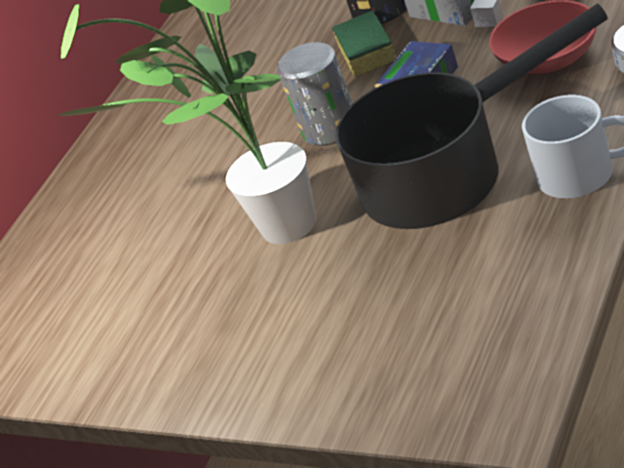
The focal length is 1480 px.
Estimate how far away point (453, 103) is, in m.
1.729
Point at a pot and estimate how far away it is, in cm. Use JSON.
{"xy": [428, 127], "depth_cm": 176.7}
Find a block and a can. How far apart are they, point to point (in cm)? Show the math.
Block: at (487, 13), depth ≈ 192.3 cm
Can: at (315, 91), depth ≈ 178.8 cm
Difference across the image ≈ 25.1 cm
Depth difference = 192.3 − 178.8 = 13.5 cm
Distance = √(difference across the image² + depth difference²) = √(25.1² + 13.5²) = 28.5 cm
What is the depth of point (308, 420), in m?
1.480
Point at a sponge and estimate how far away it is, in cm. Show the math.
Position in the image: (364, 43)
Edges: (342, 52), (386, 34)
Apparent size = √((386 − 342)² + (52 − 34)²) = 48 px
Actual size ≈ 6.2 cm
Depth = focal length × actual size / apparent size = 1480 × 6.2 / 48 = 191.2 cm
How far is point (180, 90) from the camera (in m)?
1.604
